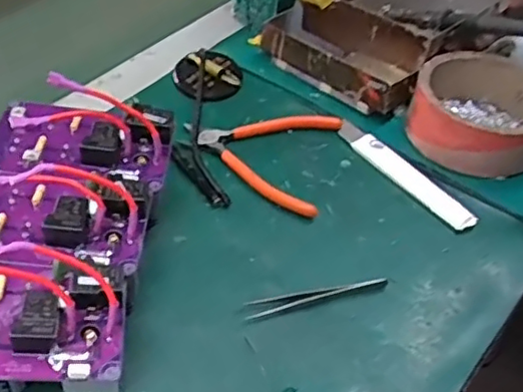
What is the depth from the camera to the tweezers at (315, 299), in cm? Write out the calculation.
Edges: (247, 314), (388, 282)
Physical size across the line of sight ≈ 10.8 cm
Size in the image = √((388 − 247)² + (314 − 282)²) = 145 px
Focal length ≈ 640 px
Distance = focal length × physical size ÷ size in the image = 640 × 10.8 ÷ 145 = 47.7 cm
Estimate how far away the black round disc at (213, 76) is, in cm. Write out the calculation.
Edges: (172, 76), (243, 76)
Physical size across the line of sight ≈ 7.1 cm
Size in the image = 243 − 172 = 71 px
Distance = focal length × physical size ÷ size in the image = 640 × 7.1 ÷ 71 = 64.0 cm
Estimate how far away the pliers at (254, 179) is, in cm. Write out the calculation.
Edges: (200, 132), (338, 132)
Physical size across the line of sight ≈ 12.5 cm
Size in the image = 338 − 200 = 138 px
Distance = focal length × physical size ÷ size in the image = 640 × 12.5 ÷ 138 = 58.0 cm
